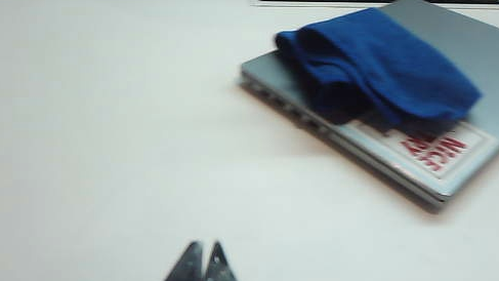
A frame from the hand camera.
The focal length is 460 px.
Scanning this image right to left, as in Arabic, would you reach the blue rag before or after the centre?
Answer:
Before.
Hooking the blue rag and towing it leftward across the picture would take it which way, toward the centre or away from the centre?
Answer:
Toward the centre.
